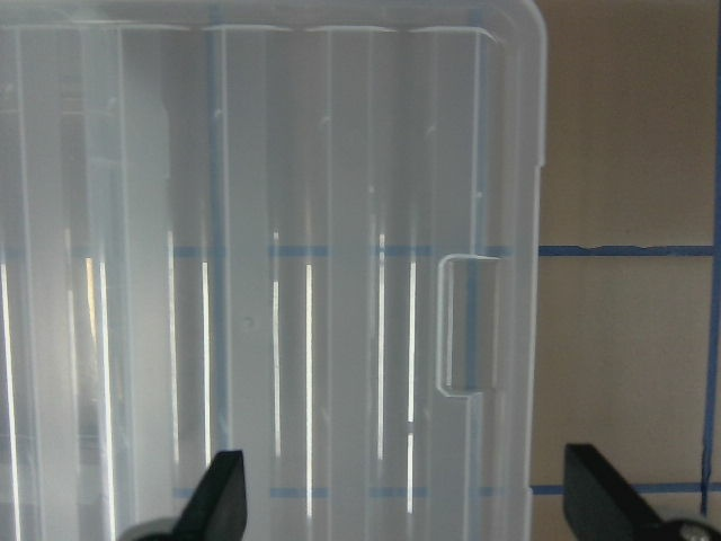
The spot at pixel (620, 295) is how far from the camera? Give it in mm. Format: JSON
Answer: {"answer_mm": 504}
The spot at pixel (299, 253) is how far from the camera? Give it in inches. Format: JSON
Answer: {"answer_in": 19.6}
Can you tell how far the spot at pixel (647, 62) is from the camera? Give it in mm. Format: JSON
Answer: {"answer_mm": 484}
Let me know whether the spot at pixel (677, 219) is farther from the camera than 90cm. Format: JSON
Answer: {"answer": false}
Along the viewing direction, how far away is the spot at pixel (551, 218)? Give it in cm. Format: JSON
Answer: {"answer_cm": 49.7}
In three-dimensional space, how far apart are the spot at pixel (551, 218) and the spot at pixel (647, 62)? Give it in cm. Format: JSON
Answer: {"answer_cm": 16.7}
